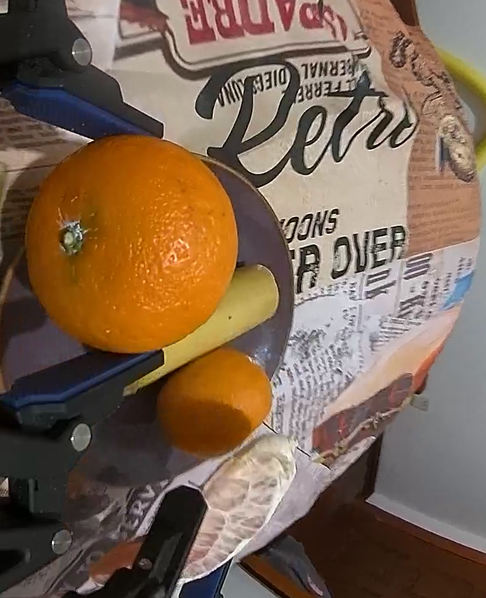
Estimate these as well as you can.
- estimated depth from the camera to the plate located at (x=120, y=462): 203 mm
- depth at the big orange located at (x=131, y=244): 87 mm
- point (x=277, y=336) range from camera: 269 mm
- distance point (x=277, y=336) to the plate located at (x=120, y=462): 138 mm
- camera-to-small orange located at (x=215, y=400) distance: 189 mm
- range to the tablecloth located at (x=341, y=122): 294 mm
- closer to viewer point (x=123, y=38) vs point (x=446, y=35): Point (x=123, y=38)
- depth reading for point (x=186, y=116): 183 mm
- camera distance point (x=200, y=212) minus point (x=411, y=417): -1636 mm
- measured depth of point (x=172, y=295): 95 mm
